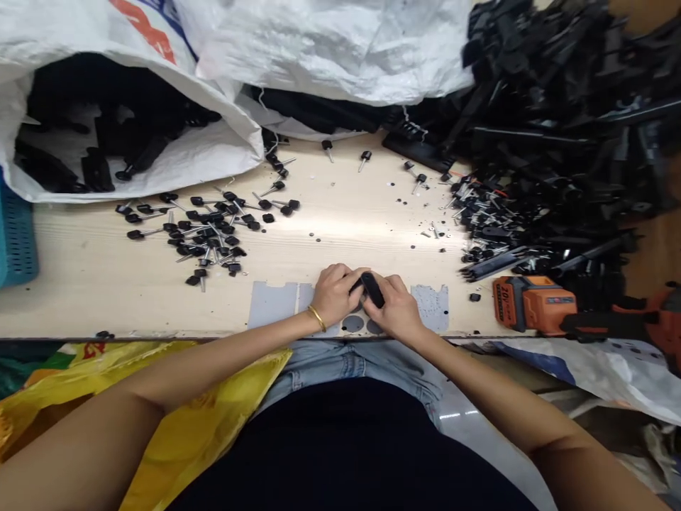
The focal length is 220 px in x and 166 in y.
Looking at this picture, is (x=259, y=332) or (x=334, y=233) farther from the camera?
(x=334, y=233)

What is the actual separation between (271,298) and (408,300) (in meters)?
0.208

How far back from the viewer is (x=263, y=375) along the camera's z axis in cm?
33.1

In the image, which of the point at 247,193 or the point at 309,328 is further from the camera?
the point at 247,193

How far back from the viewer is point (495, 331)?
1.185 ft

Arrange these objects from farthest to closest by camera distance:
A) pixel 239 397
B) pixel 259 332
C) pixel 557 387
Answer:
pixel 557 387 > pixel 239 397 > pixel 259 332

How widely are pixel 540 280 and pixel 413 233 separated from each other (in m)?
0.218

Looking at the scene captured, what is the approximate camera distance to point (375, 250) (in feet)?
1.210

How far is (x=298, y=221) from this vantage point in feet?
1.204

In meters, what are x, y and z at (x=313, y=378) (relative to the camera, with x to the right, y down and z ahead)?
(-0.038, 0.235, 0.322)

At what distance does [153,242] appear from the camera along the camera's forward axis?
13.85 inches

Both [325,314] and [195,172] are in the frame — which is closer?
[325,314]

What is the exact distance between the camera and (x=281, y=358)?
0.326 meters

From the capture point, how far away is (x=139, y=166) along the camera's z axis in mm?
339

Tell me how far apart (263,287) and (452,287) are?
1.018 ft

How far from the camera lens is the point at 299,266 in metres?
0.359

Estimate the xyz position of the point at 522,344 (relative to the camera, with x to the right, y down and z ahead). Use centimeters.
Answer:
(51.8, 33.2, 59.0)

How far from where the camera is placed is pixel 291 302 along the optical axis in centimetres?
35.1

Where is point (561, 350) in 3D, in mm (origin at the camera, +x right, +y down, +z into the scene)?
(534, 301, 495)

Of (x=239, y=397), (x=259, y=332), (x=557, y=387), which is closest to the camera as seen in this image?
(x=259, y=332)

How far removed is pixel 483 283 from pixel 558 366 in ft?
1.489

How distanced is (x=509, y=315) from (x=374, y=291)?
22.7 centimetres

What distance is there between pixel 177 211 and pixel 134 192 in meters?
0.055
